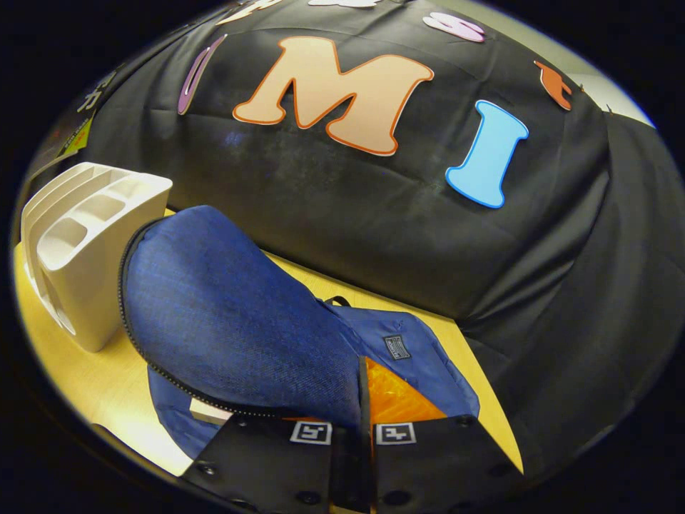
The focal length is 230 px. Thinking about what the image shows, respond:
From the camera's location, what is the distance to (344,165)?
1.449 ft

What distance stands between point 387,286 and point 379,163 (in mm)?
325

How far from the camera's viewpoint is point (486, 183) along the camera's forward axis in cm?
41.9

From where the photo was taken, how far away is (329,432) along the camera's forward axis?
63mm

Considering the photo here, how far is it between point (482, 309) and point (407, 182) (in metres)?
0.447

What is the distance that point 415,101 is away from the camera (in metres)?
0.361

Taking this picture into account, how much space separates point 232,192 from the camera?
0.487 m

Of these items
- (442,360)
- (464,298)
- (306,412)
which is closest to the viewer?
(306,412)

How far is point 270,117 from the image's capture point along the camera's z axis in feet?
1.287

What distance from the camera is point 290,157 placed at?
0.442 meters

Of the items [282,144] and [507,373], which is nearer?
[282,144]

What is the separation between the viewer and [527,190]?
15.95 inches

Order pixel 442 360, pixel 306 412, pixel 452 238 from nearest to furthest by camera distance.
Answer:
pixel 306 412 < pixel 442 360 < pixel 452 238

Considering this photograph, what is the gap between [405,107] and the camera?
37.2 centimetres

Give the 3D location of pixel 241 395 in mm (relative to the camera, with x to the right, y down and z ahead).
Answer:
(-46, 68, 76)

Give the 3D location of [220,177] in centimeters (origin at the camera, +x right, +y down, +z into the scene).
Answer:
(-30.4, -22.2, 47.5)

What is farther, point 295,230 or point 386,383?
point 295,230

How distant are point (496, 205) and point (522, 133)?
0.247 m

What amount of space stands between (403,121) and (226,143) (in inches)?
16.02

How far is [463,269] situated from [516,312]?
28.2 centimetres

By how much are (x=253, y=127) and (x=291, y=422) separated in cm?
56.2

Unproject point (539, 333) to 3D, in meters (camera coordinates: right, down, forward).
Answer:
(0.655, 0.286, 0.509)
